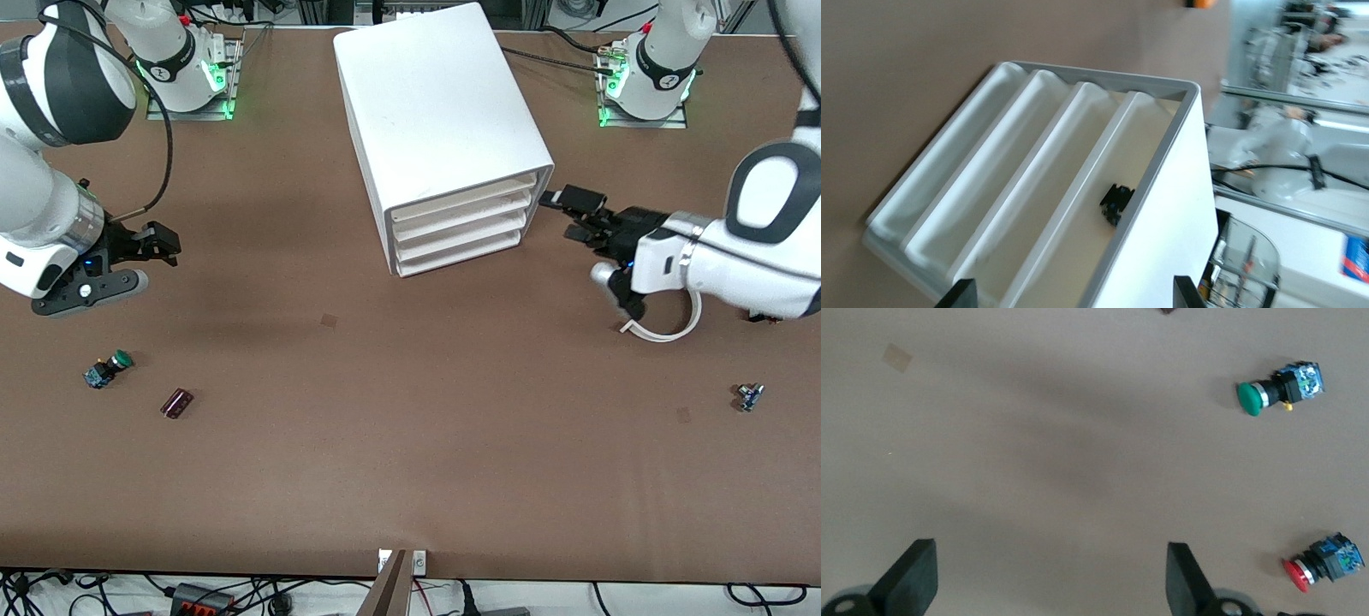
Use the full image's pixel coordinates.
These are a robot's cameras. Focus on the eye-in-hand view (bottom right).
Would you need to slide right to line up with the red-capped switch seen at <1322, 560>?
yes

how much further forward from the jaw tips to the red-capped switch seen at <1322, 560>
Around 27.0 cm forward.

